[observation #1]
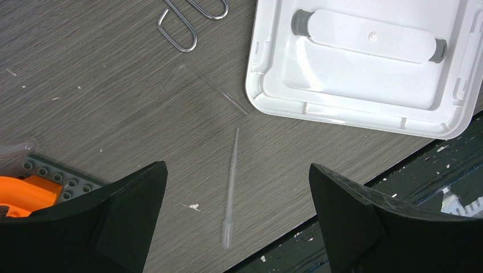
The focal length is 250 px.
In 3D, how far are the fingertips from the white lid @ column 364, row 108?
I'd put it at 22.8 cm.
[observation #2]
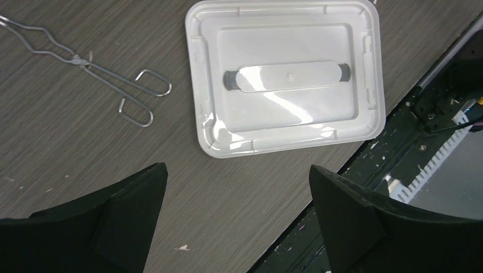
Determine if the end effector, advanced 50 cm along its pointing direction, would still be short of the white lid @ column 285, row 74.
no
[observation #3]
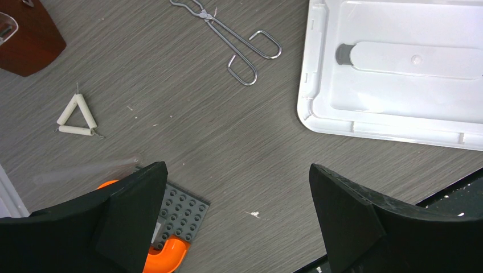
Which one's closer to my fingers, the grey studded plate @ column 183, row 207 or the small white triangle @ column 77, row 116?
Should be the grey studded plate.
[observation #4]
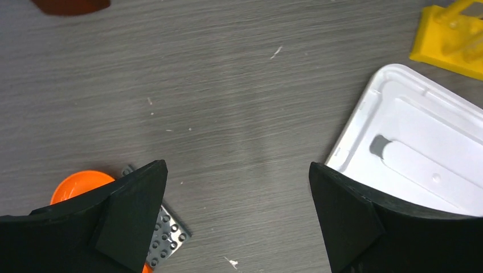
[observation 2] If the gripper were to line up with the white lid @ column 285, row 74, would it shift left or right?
That's right.
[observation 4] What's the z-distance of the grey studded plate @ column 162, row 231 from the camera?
About 31.7 cm from the camera.
